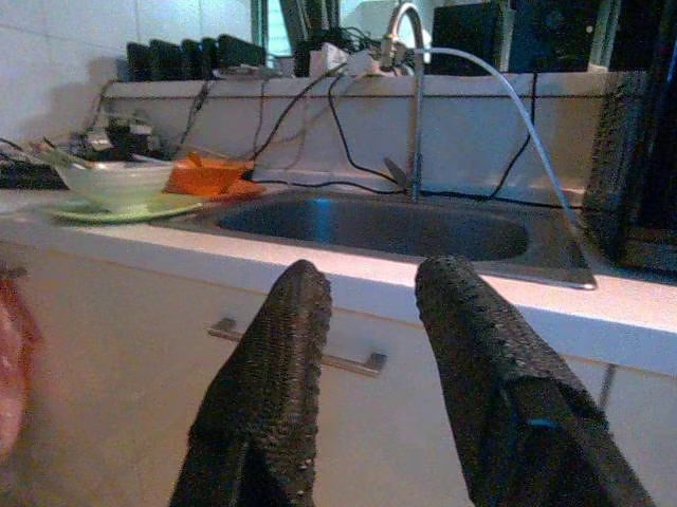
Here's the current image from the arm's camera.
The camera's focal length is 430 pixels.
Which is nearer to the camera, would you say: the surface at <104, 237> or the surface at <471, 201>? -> The surface at <104, 237>
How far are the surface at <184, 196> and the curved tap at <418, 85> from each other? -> Approx. 0.462 m
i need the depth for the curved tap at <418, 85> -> Approx. 0.784 m
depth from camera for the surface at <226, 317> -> Approx. 0.481 m
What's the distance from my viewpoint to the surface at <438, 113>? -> Approx. 0.815 m
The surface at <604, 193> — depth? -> Approx. 0.513 m
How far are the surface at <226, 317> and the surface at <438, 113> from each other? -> Approx. 0.569 m
